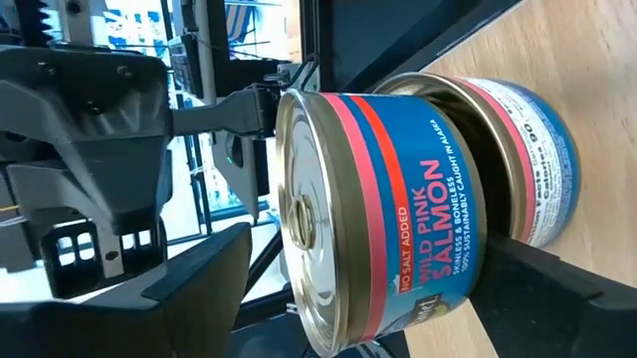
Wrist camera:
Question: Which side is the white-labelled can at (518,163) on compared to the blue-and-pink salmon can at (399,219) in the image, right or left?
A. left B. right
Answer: B

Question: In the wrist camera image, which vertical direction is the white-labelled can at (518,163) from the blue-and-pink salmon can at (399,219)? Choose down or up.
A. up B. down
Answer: A

